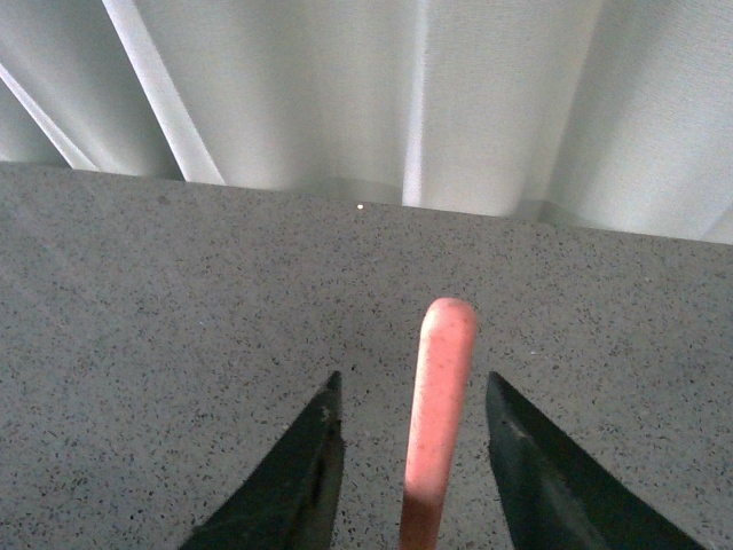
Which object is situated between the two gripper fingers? A pink rod with a rounded end.
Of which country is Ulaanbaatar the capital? Mongolia.
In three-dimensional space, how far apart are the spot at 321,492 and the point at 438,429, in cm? about 2.5 centimetres
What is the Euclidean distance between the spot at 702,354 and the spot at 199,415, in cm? about 30.6 centimetres
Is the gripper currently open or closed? It is open.
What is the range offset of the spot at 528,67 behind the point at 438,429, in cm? about 19.0 centimetres
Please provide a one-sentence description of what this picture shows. A pink, rod-shaped object with a rounded end is visible between two black gripper fingers, with a speckled dark grey surface and a pale, curtain-like fabric behind it.
